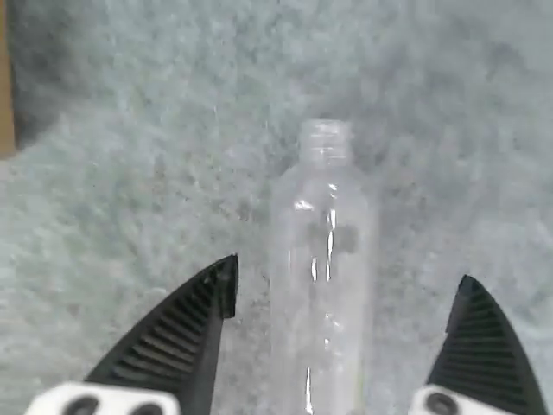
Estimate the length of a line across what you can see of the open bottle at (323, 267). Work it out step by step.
True size ≈ 5.1 cm
Edges: (269, 265), (375, 270)
Size in pixels = √((375 - 269)² + (270 - 265)²) = 106 px
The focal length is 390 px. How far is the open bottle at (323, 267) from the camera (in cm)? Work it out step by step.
Depth = focal length × true size / size in pixels = 390 × 5.1 / 106 = 18.8 cm
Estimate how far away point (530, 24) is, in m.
0.170
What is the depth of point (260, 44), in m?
0.158
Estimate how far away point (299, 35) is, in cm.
16.0
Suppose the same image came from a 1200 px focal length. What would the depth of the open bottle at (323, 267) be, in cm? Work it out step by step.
Depth = focal length × true size / size in pixels = 1200 × 5.1 / 106 = 57.7 cm
